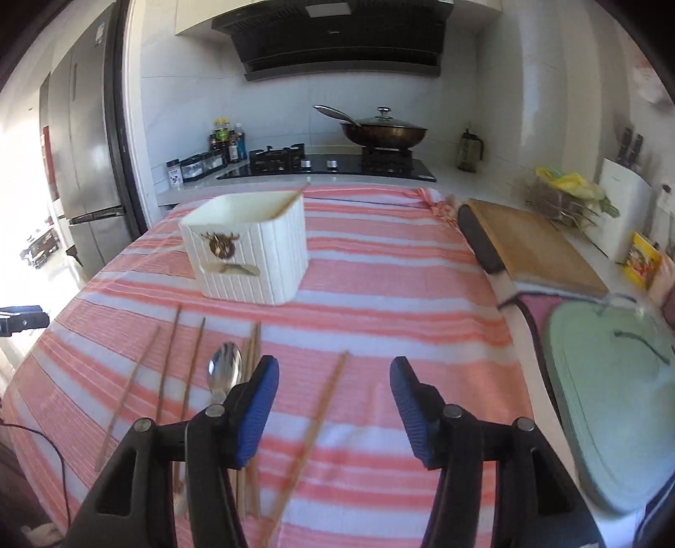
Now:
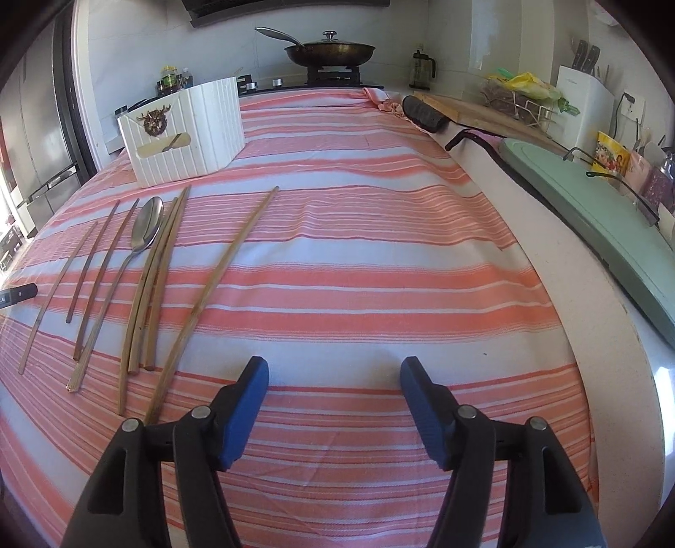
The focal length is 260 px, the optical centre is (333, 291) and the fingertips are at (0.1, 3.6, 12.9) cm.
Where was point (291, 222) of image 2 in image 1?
[363, 403]
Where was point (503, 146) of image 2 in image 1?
[546, 332]
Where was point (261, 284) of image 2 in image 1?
[343, 465]
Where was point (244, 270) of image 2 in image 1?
[327, 450]
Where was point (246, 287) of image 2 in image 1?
[330, 466]
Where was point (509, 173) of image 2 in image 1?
[542, 371]
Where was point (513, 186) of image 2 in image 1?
[541, 384]
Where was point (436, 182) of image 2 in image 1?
[485, 355]
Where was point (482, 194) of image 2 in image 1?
[519, 364]
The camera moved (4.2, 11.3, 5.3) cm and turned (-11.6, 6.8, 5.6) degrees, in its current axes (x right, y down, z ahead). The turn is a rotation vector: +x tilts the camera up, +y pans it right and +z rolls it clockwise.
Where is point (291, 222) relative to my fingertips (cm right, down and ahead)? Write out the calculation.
Match in image 1: (363, 403)
Lens distortion: too large to triangulate
Depth by eye ≈ 20.2 cm
Right of the camera ≈ -3.3 cm
Down from the camera ≈ -5.6 cm
Offset = (right, down, depth) - fingertips = (-3.3, -5.6, 20.2) - (0.1, 3.6, 12.9) = (-3.4, -9.2, 7.3) cm
If I closed now, would that point be between the fingertips? no
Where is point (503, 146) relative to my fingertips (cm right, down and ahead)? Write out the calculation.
Match in image 1: (546, 332)
Lens distortion: too large to triangulate
Depth by eye ≈ 16.8 cm
Right of the camera ≈ 15.2 cm
Down from the camera ≈ -13.0 cm
Offset = (right, down, depth) - fingertips = (15.2, -13.0, 16.8) - (0.1, 3.6, 12.9) = (15.1, -16.6, 3.9) cm
If I closed now, would that point be between the fingertips? no
